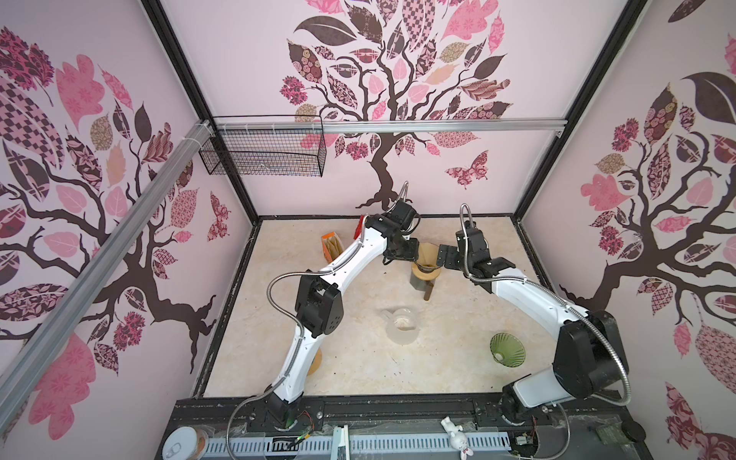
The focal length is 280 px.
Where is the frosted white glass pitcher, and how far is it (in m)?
(402, 327), 0.916 m
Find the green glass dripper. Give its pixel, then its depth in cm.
(506, 349), 84.4 cm
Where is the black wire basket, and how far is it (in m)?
(255, 146), 0.965 m
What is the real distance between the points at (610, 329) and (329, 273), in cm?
49.8
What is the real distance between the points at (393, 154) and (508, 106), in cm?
41.1
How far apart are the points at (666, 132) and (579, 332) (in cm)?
57.3
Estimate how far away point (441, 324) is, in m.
0.92
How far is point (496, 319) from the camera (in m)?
0.94
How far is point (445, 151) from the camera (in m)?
1.06
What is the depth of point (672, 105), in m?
0.63
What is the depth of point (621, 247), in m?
0.77
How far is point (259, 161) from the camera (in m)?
0.95
